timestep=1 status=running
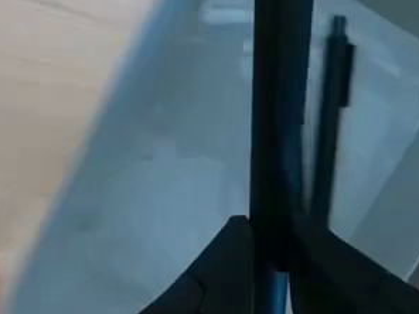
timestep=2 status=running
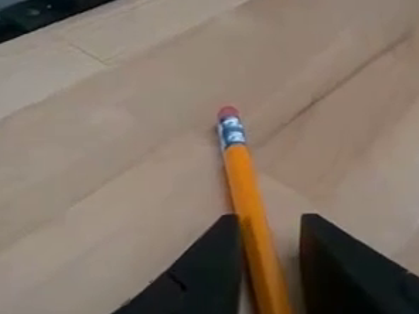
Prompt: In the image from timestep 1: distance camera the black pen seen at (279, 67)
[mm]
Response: The camera is 83 millimeters from the black pen seen at (279, 67).

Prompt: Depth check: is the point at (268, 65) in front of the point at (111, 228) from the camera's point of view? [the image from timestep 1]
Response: Yes

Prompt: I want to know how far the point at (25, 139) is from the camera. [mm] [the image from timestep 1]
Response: The depth is 230 millimeters.

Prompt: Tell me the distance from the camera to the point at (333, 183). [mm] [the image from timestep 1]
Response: Its depth is about 228 millimeters.

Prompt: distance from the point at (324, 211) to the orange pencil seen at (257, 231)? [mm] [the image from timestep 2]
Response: It's about 23 millimeters.

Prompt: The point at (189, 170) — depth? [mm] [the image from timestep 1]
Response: The depth is 230 millimeters.

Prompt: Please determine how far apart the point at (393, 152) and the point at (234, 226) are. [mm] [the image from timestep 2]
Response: Approximately 61 millimeters.

